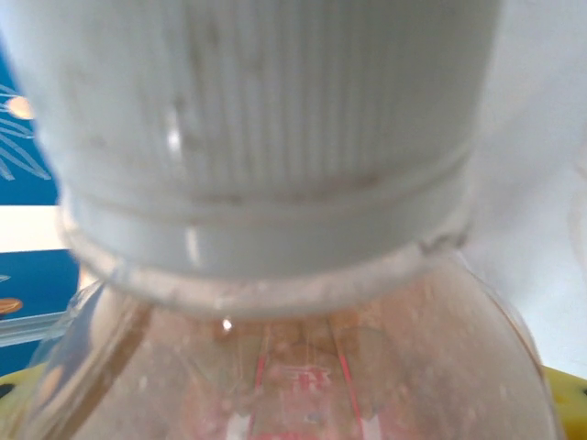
> what is distance of pixel column 546, row 33 to the camera
Round it.
roughly 7 in
> Estimate the camera's range to pixel column 549, row 235. Round it.
roughly 7 in
> How far back from the lens is pixel column 546, row 342? Round it.
roughly 7 in
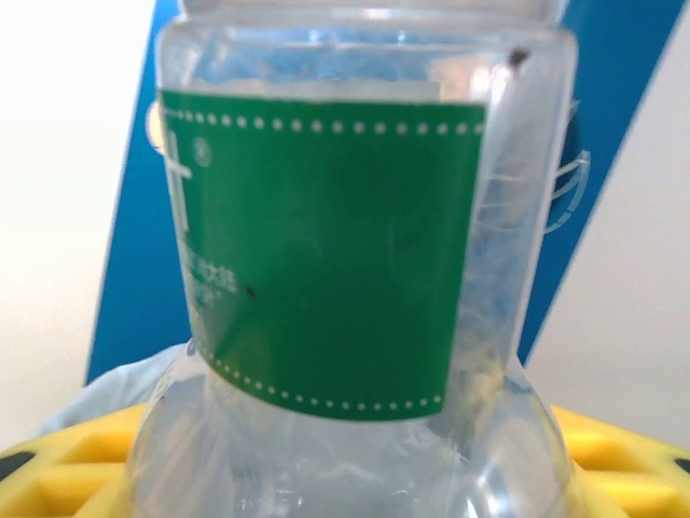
> what is distance of pixel column 672, row 285 to the camera
Round it.
roughly 9 in
> Estimate the camera's range to pixel column 104, row 369. Round it.
roughly 13 in
> How far back from the lens is pixel column 129, row 137? Round it.
roughly 11 in
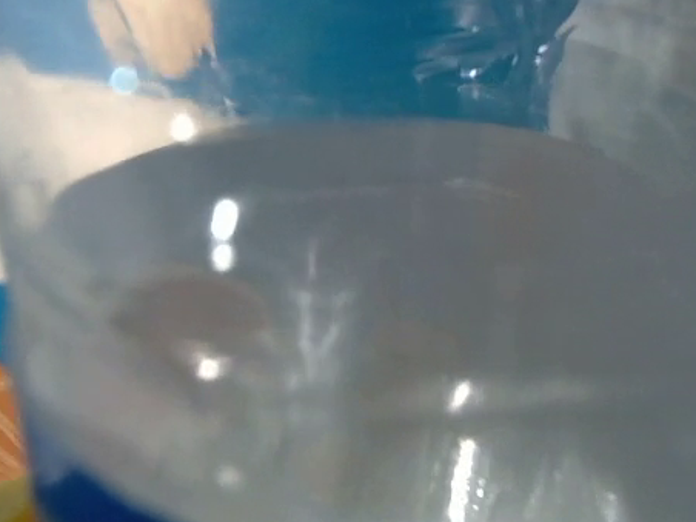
> what is distance of pixel column 293, row 83 to the camera
Round it.
roughly 10 in
> Estimate the camera's range to pixel column 159, row 23. Round it.
roughly 9 in
> How far back from the lens is pixel column 160, row 13? Round it.
roughly 9 in
